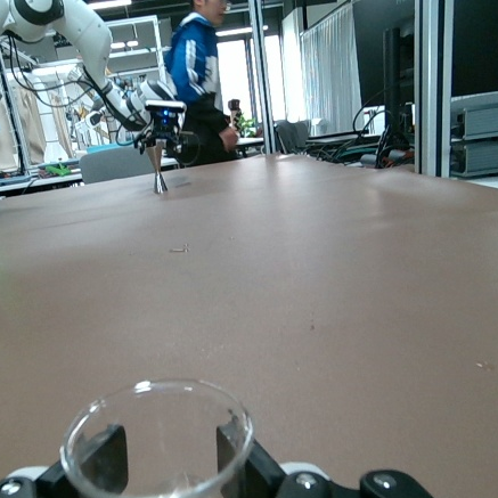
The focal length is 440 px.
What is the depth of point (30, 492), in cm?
10.7
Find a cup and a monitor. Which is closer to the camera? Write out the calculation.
Cup: at (156, 452), depth: about 15.2 cm
Monitor: at (482, 22), depth: about 98.8 cm
Comparison: 15.2 < 98.8
Closer: cup
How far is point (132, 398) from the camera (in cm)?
15.2
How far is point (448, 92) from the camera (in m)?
0.678
